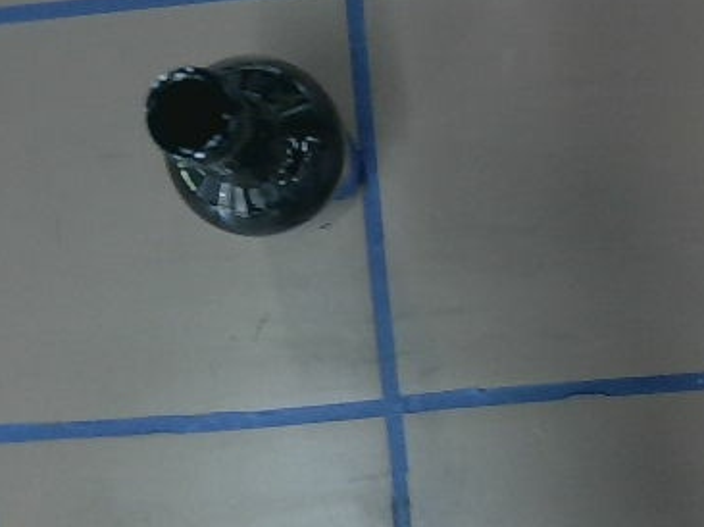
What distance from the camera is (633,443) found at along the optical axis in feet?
1.614

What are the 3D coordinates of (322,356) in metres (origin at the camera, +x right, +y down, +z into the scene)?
(-0.017, 0.053, 0.504)

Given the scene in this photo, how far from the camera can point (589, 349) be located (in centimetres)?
49.2

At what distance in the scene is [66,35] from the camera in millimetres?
511

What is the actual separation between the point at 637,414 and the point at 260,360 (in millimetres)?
213

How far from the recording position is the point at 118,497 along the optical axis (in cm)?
51.5

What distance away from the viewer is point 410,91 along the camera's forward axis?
496 mm

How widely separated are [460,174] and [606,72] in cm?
9.7

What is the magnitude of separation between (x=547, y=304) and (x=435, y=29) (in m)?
0.165

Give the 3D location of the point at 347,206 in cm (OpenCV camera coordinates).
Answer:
(-0.3, -3.2, 50.1)

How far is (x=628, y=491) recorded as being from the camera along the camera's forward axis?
0.493m

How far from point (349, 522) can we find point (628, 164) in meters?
0.254

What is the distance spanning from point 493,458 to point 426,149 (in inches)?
7.00

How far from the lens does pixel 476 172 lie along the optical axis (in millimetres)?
494

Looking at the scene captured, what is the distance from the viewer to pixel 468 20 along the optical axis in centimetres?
49.2

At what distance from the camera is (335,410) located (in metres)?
0.504

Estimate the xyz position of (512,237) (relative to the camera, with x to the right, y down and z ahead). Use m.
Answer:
(0.090, -0.014, 0.494)

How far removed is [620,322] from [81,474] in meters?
0.319
